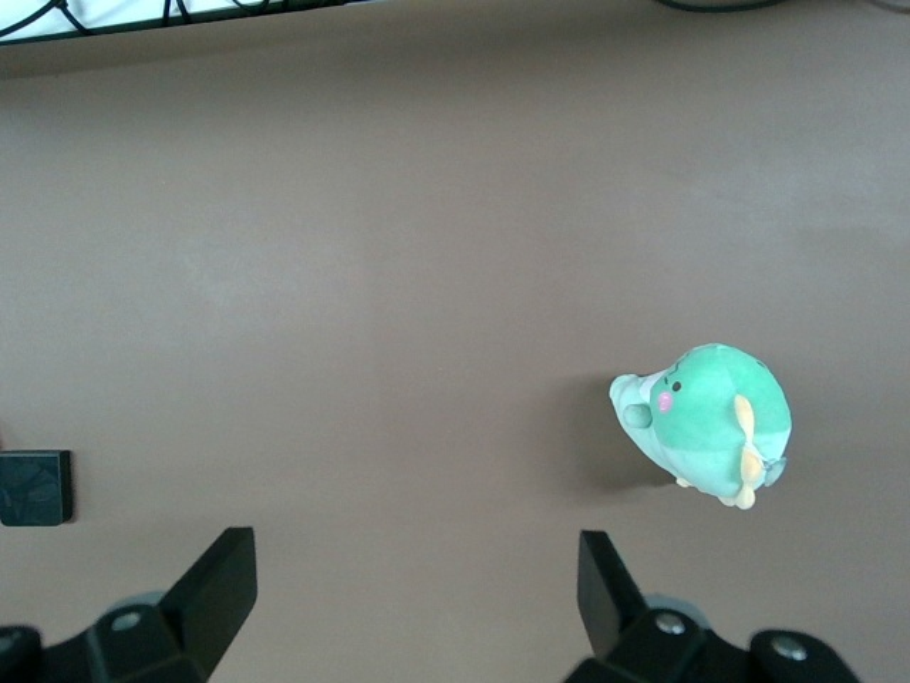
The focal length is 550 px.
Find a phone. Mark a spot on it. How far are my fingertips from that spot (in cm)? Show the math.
Where the fingertips would meet: pixel (422, 544), depth ~ 16.4 cm
Phone: pixel (30, 485), depth ~ 61.4 cm
Forward = object depth - fingertip depth = 61.4 - 16.4 = 45.0 cm
Right of the fingertips ~ -47.1 cm
Down from the fingertips ~ 10.0 cm
Straight-line distance = sqrt(forward**2 + right**2 + down**2) = sqrt(45.0**2 + (-47.1)**2 + 10.0**2) = 65.9 cm
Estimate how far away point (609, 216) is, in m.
0.590
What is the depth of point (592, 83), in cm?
58.4
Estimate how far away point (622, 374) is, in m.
0.598
